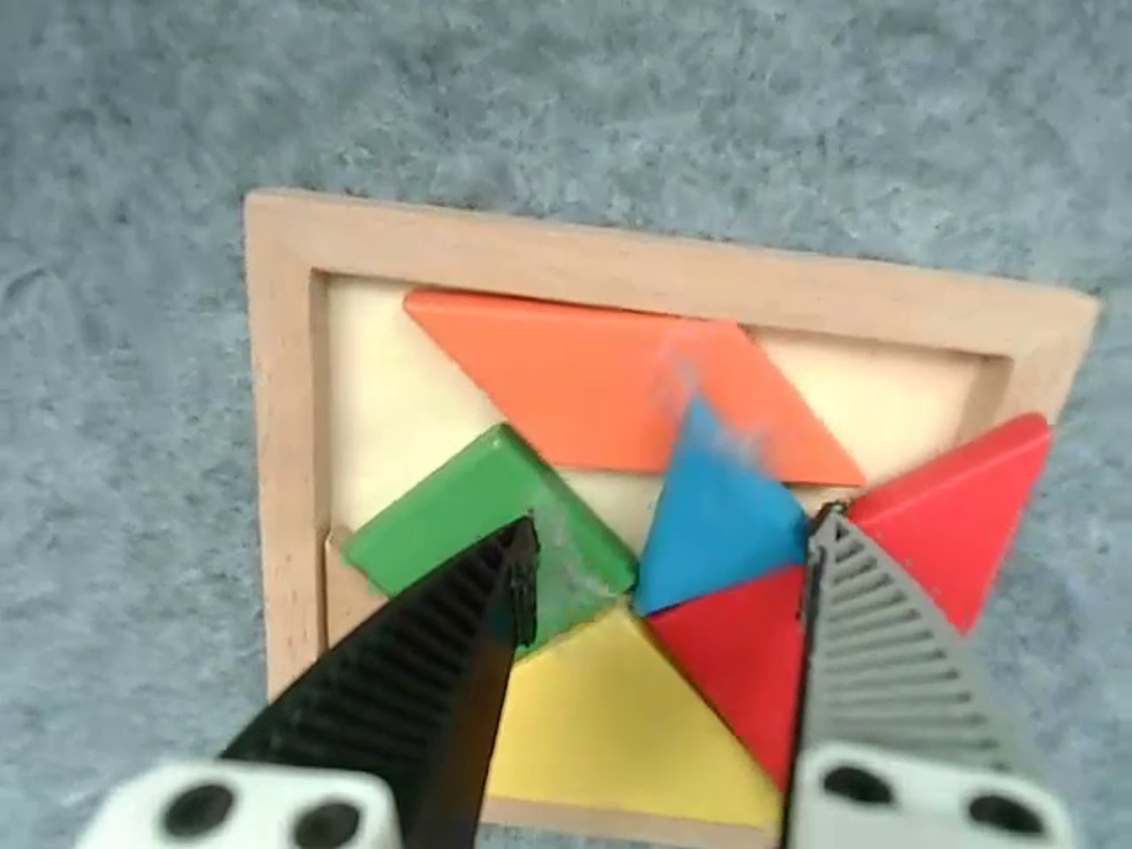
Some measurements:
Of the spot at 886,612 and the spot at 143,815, the spot at 143,815 is higher.
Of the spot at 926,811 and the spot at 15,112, the spot at 926,811 is higher.
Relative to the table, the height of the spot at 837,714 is two inches.
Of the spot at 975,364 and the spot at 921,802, the spot at 921,802 is higher.
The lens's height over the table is five inches.
